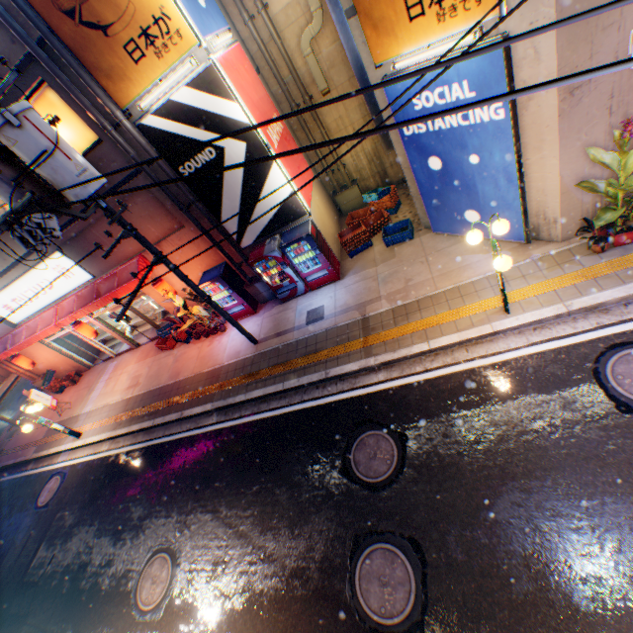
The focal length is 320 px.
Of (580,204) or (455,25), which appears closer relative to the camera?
(455,25)

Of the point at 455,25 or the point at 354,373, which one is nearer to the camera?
the point at 455,25

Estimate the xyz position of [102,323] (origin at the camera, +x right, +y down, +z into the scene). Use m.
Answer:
(-9.82, 0.34, 14.51)

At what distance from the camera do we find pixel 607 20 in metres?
4.64

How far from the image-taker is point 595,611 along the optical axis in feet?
13.3

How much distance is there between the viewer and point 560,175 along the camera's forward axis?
6.26 metres

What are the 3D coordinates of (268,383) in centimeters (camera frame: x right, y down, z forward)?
(-143, 199, 942)

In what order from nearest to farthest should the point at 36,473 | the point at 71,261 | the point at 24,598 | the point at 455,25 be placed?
the point at 455,25
the point at 24,598
the point at 71,261
the point at 36,473

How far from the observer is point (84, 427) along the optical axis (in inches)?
530

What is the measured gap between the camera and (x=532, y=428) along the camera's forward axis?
559cm

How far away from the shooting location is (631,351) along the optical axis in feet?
18.2

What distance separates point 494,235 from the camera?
821 centimetres

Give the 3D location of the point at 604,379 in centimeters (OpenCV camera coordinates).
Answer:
(501, 109, 550)

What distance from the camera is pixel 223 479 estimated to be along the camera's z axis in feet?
27.4

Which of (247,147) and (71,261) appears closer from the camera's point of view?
(247,147)

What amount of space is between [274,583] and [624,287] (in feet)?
29.0

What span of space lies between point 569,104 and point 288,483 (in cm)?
918

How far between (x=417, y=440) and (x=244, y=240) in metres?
7.90

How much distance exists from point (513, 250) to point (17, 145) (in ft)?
34.5

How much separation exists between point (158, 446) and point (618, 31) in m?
14.2

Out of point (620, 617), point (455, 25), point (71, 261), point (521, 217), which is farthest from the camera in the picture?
point (71, 261)

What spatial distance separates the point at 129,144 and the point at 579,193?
11.0 m

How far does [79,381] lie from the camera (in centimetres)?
1692
